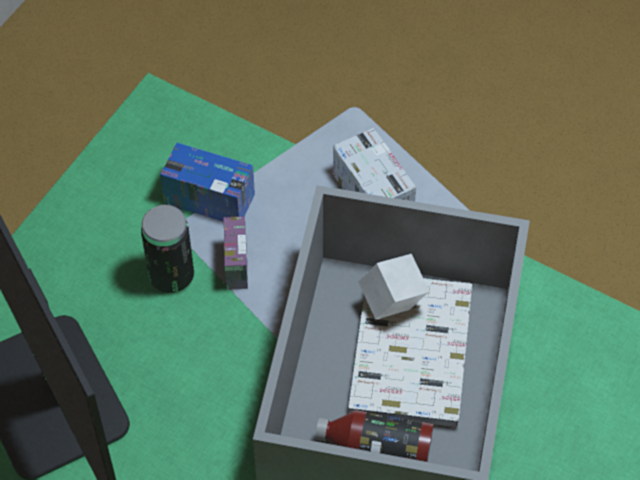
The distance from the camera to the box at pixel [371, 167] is 240 centimeters.
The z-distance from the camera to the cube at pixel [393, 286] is 225 centimeters.
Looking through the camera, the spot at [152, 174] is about 248 centimeters away.
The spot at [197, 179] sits 238 centimeters from the camera.
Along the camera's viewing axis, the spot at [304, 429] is 224 centimeters out.
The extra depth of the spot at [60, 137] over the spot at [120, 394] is 120 centimeters.
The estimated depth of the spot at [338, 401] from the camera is 227 centimeters.
